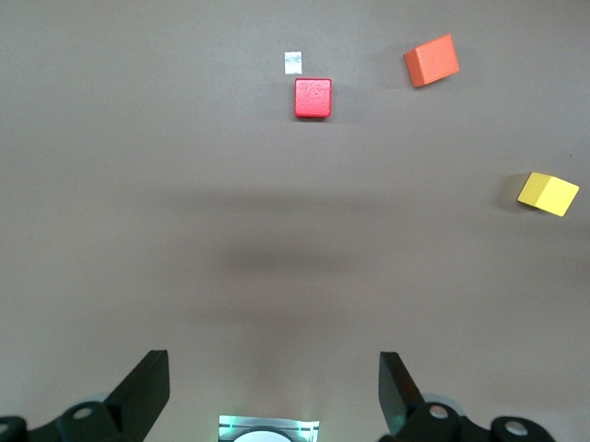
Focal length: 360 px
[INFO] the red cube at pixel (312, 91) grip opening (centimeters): 4.8
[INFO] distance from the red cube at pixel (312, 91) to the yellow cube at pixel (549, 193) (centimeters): 37.9
